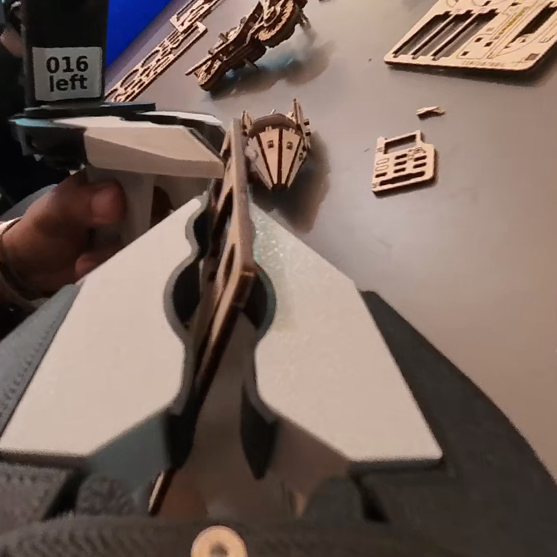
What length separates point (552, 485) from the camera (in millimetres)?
68

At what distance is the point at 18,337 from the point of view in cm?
7.9

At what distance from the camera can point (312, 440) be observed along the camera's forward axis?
70 millimetres

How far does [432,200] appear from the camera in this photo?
20.6 centimetres

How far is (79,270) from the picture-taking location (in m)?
0.253

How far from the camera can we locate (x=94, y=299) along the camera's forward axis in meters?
0.088

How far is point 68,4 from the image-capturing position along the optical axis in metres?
0.221

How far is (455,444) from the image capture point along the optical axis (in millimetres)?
72

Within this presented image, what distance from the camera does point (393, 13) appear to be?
30.2 cm

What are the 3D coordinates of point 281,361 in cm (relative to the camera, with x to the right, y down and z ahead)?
(0.0, 1.4, 8.1)
